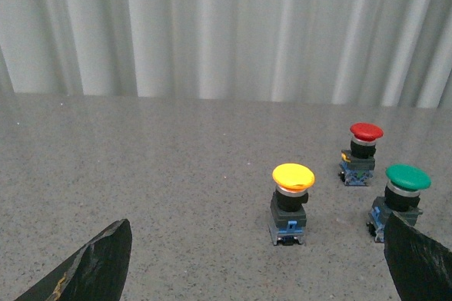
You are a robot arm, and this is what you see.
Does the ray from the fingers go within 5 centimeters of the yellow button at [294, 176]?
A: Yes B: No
B

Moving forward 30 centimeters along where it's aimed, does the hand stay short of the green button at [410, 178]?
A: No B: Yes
A

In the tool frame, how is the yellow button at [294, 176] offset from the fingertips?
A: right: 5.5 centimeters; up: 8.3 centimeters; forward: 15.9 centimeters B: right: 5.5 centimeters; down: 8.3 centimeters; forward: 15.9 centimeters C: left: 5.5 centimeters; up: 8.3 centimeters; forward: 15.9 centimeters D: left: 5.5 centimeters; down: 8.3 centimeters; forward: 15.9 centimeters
B

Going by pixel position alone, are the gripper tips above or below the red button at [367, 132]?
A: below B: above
A

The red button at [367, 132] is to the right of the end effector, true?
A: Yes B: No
A

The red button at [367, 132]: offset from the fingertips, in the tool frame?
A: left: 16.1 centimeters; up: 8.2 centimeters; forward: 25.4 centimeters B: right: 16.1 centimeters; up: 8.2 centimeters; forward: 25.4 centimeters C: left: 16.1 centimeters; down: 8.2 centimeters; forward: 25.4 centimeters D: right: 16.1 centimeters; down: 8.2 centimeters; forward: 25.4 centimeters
D

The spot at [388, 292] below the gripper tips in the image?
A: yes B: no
A

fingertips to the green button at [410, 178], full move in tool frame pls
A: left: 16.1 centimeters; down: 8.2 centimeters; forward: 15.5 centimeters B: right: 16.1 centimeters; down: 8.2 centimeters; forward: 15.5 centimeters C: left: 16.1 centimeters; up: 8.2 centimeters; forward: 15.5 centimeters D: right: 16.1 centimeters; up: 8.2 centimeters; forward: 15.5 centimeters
B

